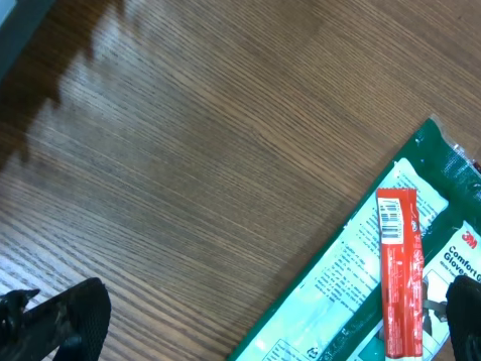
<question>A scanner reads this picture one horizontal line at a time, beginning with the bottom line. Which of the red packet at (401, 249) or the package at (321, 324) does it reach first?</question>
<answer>the package</answer>
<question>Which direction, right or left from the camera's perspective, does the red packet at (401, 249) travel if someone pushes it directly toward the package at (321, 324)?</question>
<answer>left</answer>
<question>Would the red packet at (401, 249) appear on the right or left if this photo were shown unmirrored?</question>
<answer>right</answer>
